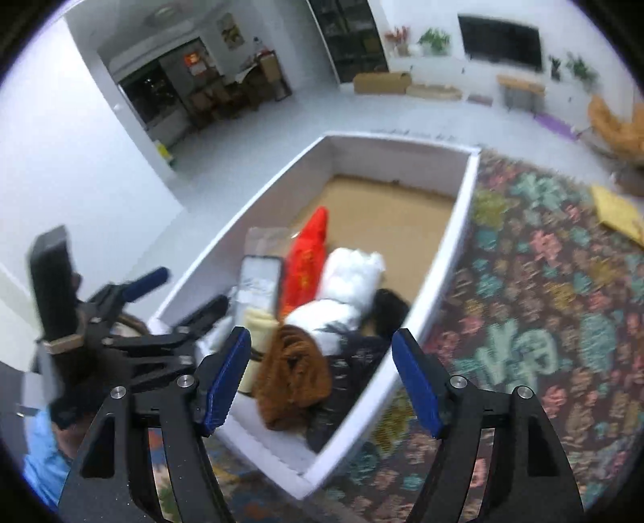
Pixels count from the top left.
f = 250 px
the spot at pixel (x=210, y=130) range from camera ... 3590 millimeters
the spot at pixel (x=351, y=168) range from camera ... 471 millimeters
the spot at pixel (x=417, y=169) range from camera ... 372 millimeters
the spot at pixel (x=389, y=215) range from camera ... 386 millimeters
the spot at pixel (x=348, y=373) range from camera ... 216 millimeters
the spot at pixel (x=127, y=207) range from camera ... 1502 millimeters
